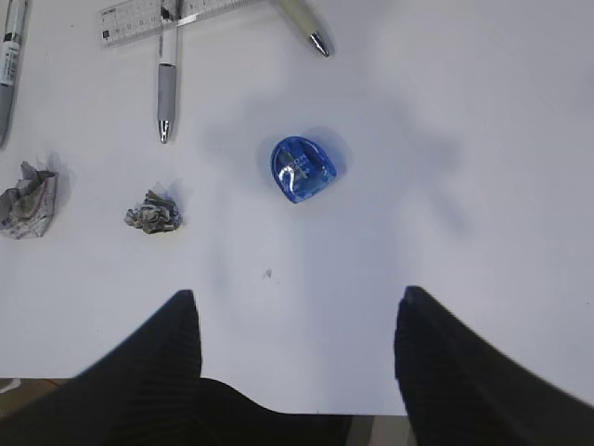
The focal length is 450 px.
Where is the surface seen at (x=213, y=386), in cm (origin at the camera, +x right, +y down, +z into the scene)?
(-6.2, 13.2, 33.4)

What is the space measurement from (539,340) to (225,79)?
263 millimetres

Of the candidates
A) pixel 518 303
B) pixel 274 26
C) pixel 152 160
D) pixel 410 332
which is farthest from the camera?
pixel 152 160

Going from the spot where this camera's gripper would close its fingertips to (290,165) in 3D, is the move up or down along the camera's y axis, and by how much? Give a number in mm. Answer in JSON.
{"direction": "up", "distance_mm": 51}

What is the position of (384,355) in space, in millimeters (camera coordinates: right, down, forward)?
(56, 98, 299)

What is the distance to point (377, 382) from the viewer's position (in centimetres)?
30.0

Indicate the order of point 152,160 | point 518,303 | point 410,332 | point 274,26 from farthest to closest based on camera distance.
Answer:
point 152,160 > point 274,26 > point 518,303 > point 410,332

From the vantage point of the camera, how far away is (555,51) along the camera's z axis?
0.267 metres

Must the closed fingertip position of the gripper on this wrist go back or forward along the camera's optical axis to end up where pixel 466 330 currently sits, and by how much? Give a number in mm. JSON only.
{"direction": "back", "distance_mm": 27}

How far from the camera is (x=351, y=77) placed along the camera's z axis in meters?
0.299

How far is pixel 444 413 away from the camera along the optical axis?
0.087 m

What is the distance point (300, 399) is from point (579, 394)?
0.172 m

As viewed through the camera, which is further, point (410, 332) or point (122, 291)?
point (122, 291)

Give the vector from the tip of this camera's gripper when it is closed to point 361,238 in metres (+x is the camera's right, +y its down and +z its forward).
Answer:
(0.043, -0.004, 0.179)

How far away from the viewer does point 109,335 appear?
35.3 cm

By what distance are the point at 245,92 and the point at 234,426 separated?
242 millimetres

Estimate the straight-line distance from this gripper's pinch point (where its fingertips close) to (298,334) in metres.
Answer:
0.203

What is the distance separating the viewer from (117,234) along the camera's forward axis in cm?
35.0

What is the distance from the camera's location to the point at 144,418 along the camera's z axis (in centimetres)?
8.1

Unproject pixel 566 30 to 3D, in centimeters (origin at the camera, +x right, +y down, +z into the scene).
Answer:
(15.5, -10.1, 26.5)

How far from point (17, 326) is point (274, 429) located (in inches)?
8.94

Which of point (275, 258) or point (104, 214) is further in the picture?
point (104, 214)

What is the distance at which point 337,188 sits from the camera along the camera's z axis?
11.94 inches

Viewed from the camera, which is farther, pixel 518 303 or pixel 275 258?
pixel 275 258

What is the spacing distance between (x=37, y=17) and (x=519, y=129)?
36.4cm

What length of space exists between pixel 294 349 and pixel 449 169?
0.520ft

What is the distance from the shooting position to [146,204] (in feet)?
1.034
